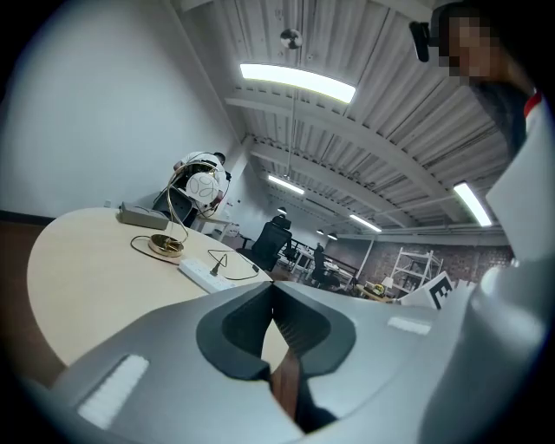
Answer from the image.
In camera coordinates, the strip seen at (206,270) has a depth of 41 cm.
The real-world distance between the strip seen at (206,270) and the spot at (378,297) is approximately 230 cm.
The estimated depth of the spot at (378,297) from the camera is 147 cm.
